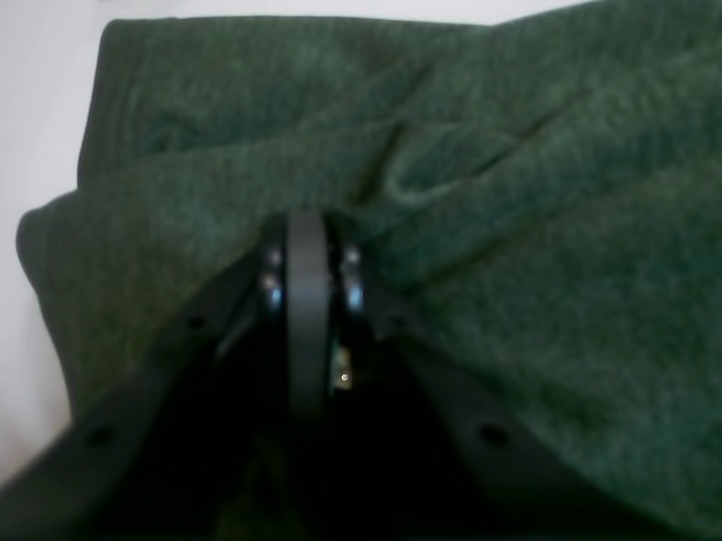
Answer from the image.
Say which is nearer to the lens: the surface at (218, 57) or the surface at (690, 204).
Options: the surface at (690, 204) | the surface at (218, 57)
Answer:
the surface at (690, 204)
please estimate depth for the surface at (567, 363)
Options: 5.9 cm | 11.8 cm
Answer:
11.8 cm
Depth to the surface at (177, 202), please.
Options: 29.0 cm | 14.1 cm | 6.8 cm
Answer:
14.1 cm
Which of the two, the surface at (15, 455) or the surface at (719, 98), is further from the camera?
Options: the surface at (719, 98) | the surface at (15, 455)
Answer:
the surface at (15, 455)
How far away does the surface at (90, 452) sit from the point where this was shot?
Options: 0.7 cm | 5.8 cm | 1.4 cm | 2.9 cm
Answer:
5.8 cm
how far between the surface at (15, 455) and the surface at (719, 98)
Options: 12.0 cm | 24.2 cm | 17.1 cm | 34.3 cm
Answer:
24.2 cm
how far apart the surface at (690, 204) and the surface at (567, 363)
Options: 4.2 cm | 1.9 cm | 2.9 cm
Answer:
4.2 cm
